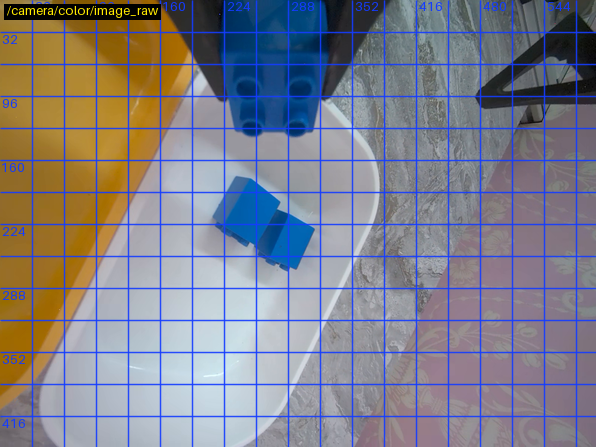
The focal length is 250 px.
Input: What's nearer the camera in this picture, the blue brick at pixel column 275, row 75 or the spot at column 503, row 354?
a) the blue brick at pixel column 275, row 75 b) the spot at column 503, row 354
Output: a)
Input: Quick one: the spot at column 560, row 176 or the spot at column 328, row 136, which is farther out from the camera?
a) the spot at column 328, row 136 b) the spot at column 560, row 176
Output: b)
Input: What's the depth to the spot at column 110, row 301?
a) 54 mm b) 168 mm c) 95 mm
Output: b)
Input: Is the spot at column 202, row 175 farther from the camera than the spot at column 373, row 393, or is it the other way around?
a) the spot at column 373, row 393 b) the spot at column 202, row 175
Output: a)
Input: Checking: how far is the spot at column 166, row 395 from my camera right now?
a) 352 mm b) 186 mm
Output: b)
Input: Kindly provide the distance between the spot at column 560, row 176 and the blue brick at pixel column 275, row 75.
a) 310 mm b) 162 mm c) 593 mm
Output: c)
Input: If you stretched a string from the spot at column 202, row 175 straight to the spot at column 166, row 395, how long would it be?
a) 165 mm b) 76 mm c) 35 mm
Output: a)
